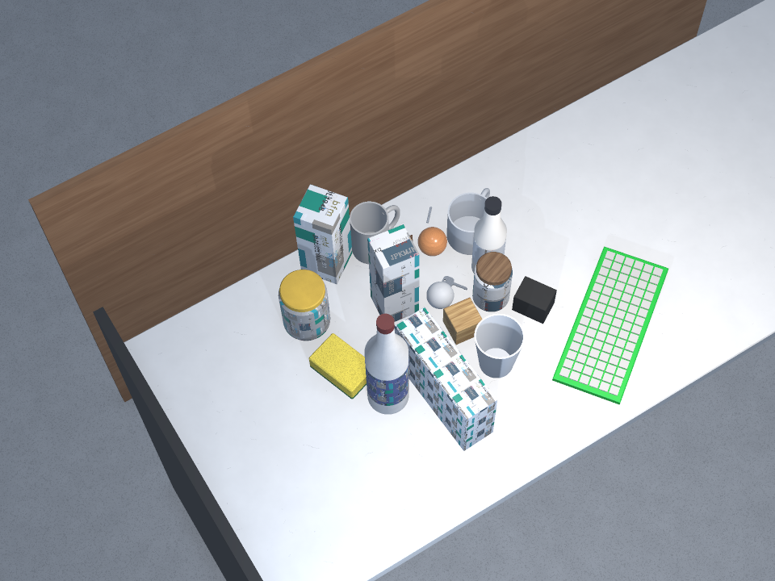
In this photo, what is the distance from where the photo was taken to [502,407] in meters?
2.467

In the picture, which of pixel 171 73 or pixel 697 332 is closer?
pixel 697 332

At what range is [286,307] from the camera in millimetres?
2444

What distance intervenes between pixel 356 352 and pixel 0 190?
1.567m

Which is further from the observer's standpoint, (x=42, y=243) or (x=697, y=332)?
(x=42, y=243)

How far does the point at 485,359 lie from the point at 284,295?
1.244ft

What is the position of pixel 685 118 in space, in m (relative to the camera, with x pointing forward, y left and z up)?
(2.762, -0.609, 0.352)

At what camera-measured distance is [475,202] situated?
2.607 m

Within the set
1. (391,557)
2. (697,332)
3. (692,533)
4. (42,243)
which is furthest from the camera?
(42,243)

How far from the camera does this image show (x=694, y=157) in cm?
271.6

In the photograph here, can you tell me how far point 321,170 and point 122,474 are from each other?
89.9 centimetres

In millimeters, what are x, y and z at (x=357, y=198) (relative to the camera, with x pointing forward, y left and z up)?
(3184, 71, 216)

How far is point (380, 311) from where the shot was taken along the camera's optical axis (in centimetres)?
253.9

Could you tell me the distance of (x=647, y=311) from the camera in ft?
8.322

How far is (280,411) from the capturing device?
8.108 feet

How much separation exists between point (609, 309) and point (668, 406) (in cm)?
85.7

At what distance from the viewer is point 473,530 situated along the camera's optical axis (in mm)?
3173
